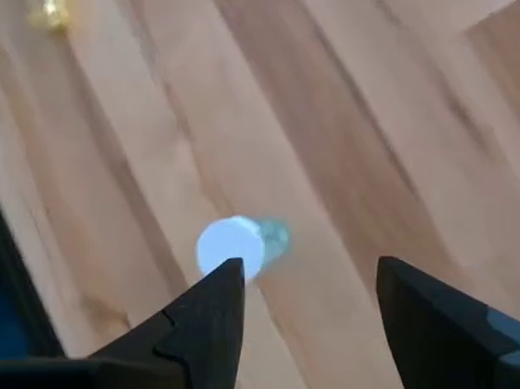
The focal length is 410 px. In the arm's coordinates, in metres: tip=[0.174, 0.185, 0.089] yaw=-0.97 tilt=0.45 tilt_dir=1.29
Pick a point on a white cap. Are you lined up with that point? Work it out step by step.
White cap: pixel (228, 240)
Where the gripper would land: (359, 235)
Error right in the picture ≈ -0.044 m
Error up in the picture ≈ 0.003 m
Picture right, in the arm's axes = (cos(yaw), sin(yaw)) = (cos(-0.97), sin(-0.97)) = (0.565, -0.825)
Picture up, in the arm's axes = (-sin(yaw), cos(yaw)) = (0.825, 0.565)
Move = error right × picture right + error up × picture up = -0.044 × (0.565, -0.825) + 0.003 × (0.825, 0.565) = (-0.022, 0.038) m
New position = tip + move = (0.174, 0.185) + (-0.022, 0.038) = (0.152, 0.223) m
Length of the move = √((-0.022)² + 0.038²) = 0.044 m
Lined up (within 0.02 m)? 0.044 ≥ 0.02, so no
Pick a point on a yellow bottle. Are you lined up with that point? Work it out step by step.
Yellow bottle: pixel (55, 8)
Where the gripper would land: (359, 235)
Error right in the picture ≈ -0.178 m
Error up in the picture ≈ 0.131 m
Picture right, in the arm's axes = (cos(yaw), sin(yaw)) = (cos(-0.97), sin(-0.97)) = (0.565, -0.825)
Picture up, in the arm's axes = (-sin(yaw), cos(yaw)) = (0.825, 0.565)
Move = error right × picture right + error up × picture up = -0.178 × (0.565, -0.825) + 0.131 × (0.825, 0.565) = (0.008, 0.221) m
New position = tip + move = (0.174, 0.185) + (0.008, 0.221) = (0.182, 0.406) m
Length of the move = √(0.008² + 0.221²) = 0.221 m
Lined up (within 0.02 m)? 0.221 ≥ 0.02, so no
